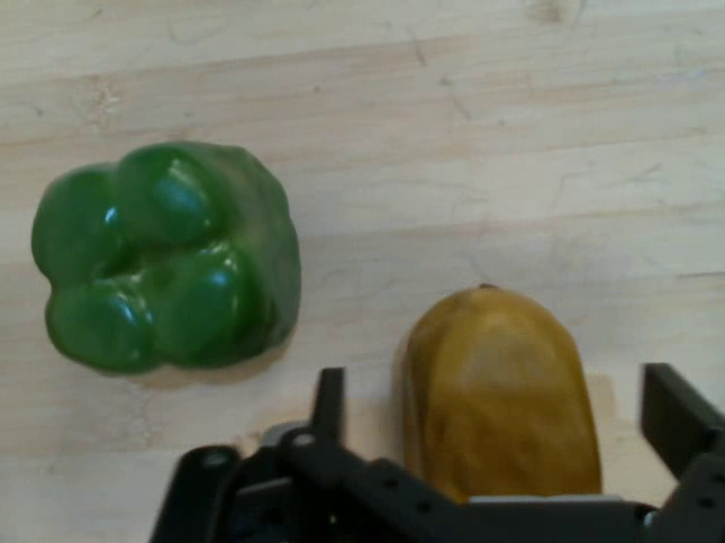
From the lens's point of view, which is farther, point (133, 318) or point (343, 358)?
point (343, 358)

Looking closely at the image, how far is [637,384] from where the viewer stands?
233 millimetres

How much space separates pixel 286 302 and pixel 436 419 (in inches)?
2.48

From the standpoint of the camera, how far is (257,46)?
0.274 meters

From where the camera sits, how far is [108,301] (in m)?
0.181

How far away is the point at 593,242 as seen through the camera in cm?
24.3

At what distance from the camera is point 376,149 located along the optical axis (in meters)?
0.259

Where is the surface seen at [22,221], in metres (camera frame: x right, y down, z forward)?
(-0.134, -0.020, 0.272)

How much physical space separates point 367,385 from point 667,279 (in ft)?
0.360

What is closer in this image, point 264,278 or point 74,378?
point 264,278

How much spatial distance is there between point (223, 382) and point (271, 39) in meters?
0.137

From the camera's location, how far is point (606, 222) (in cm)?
24.3

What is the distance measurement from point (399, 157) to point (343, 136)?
0.92 inches

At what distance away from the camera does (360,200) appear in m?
0.256

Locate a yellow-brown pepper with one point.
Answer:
(499, 390)

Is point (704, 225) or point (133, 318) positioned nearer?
point (133, 318)

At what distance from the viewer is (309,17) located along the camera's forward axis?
27.4cm

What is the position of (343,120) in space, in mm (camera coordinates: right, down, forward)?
(-7, -58, 263)
